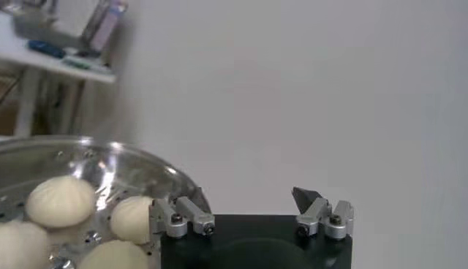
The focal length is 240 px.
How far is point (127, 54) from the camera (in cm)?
108.1
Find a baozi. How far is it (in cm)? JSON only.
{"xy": [61, 201], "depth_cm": 31.4}
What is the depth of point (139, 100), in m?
0.963
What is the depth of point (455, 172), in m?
0.301
